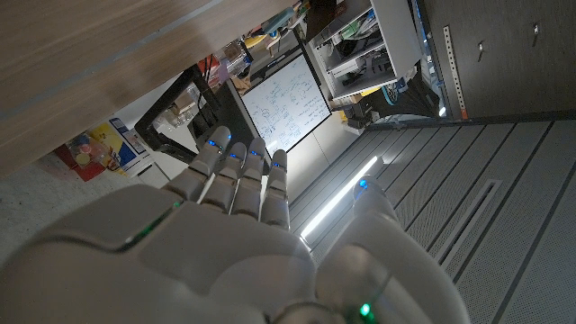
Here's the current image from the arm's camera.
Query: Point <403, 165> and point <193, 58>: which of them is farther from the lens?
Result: point <403, 165>
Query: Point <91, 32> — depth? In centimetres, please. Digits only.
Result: 24
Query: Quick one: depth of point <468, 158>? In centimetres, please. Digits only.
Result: 179
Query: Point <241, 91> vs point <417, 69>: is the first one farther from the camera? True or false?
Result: False.
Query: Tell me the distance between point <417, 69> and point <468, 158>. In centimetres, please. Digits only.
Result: 101
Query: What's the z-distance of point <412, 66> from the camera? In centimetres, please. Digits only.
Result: 204
